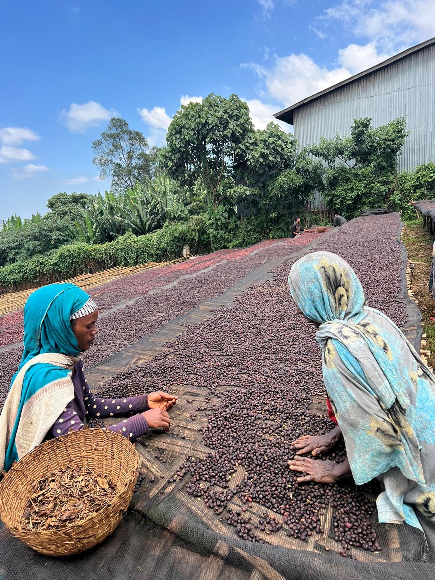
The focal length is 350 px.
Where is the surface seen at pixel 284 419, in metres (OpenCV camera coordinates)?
(0.41, 0.79, 2.14)

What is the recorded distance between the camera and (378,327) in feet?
4.61

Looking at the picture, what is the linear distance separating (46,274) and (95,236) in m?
3.20

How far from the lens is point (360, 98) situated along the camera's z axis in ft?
57.8

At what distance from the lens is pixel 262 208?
17.2 meters

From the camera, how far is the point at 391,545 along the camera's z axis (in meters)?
1.35

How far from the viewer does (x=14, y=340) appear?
6200mm

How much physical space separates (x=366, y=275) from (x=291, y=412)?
12.1 ft

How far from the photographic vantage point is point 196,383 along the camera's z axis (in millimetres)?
2740

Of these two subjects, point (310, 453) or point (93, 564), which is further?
point (310, 453)

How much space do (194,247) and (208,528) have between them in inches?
619

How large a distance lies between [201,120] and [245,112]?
2.16 meters

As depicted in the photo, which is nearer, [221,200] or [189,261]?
[189,261]

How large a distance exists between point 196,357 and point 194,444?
1266 mm

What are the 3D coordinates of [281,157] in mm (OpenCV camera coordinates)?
(2968, -6150, 16158)

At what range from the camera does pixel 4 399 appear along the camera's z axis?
11.1 ft

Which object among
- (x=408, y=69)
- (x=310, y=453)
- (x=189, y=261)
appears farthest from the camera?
(x=408, y=69)

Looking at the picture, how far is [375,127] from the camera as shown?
1757 cm

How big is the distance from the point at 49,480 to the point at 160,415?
25.4 inches

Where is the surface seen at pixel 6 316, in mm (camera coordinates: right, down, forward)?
(-5597, 693, 9256)

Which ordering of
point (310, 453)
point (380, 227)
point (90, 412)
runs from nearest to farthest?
point (310, 453) → point (90, 412) → point (380, 227)

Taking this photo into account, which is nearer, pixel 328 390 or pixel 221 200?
pixel 328 390

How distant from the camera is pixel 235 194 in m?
16.2
